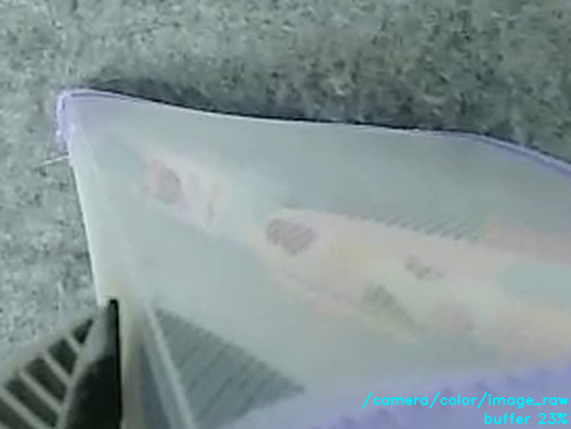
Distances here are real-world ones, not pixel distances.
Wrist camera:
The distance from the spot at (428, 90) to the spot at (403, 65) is 1.1 cm.
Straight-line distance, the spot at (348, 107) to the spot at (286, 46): 2.7 cm.
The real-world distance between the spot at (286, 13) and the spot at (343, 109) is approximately 3.5 cm.
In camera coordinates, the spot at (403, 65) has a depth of 29.5 cm.
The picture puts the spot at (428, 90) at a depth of 29.6 cm.
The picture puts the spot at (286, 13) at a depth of 29.2 cm.
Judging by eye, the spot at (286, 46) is 29.1 cm from the camera.
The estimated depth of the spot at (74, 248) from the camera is 28.0 cm.
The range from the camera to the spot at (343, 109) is 29.2 cm.
